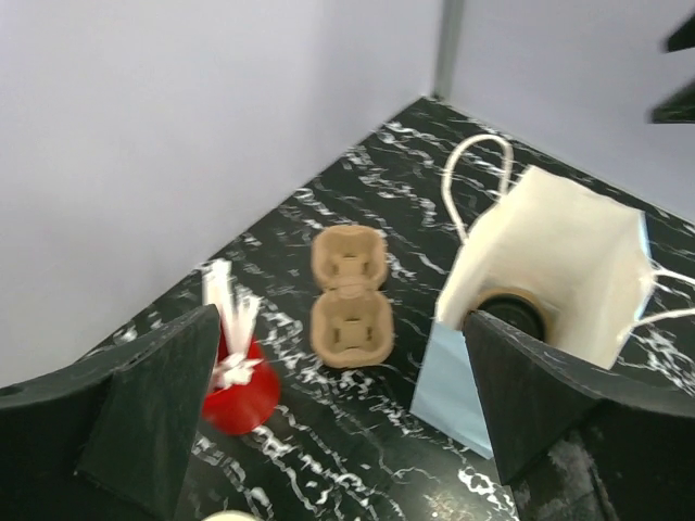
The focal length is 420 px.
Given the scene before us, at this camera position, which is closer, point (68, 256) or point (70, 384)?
point (70, 384)

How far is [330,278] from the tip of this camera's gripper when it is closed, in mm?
455

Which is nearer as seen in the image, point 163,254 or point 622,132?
point 163,254

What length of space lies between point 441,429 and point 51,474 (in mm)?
525

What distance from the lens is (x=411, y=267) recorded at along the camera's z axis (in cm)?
68.4

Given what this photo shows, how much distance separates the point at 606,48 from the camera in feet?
2.221

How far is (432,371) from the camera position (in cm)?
41.4

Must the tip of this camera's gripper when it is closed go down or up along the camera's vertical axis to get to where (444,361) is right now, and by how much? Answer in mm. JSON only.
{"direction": "down", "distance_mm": 68}

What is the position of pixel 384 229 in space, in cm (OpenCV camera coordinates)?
(6.2, -6.0, 73.0)

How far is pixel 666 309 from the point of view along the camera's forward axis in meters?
0.617

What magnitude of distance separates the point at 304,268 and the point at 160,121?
0.302 meters

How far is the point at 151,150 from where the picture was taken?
525 mm

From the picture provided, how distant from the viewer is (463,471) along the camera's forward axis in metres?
0.515

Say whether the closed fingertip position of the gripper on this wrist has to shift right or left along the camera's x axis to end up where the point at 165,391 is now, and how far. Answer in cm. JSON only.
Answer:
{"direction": "left", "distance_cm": 4.4}

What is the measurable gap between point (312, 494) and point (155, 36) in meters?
0.554

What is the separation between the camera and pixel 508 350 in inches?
4.40

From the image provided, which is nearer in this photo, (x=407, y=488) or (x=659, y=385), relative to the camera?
(x=407, y=488)

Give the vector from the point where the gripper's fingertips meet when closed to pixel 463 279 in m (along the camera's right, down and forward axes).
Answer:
(0.107, -0.005, 0.240)

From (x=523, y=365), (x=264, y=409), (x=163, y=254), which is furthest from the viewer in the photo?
(x=163, y=254)

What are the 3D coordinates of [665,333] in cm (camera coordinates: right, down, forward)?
(45.1, 9.9, 59.7)

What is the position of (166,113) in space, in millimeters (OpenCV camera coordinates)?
(-223, -184, 513)

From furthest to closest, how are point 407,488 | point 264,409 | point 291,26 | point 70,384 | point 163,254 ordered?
1. point 163,254
2. point 291,26
3. point 264,409
4. point 407,488
5. point 70,384

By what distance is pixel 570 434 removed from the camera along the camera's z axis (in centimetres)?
8.2

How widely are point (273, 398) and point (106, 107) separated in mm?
397

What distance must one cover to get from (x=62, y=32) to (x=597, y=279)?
0.583 metres

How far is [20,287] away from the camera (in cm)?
49.6

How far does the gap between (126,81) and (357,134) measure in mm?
466
